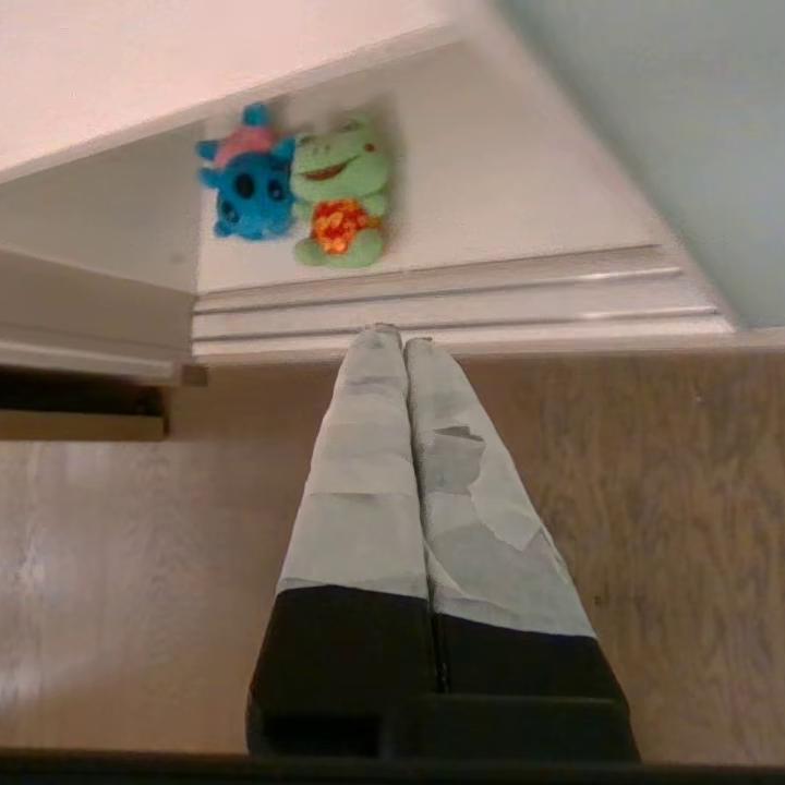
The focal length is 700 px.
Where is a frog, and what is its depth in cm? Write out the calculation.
Location: (342, 165)
Endpoints: (340, 125), (340, 267)
Size in the image = 267 - 125 = 142 px
Physical size: about 17.2 cm
Distance from the camera = focal length * physical size / size in the image = 700 * 17.2 / 142 = 84.8 cm
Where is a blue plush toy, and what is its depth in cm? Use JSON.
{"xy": [245, 172], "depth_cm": 92.9}
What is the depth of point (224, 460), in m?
1.143
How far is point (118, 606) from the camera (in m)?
1.265
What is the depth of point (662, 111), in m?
0.245
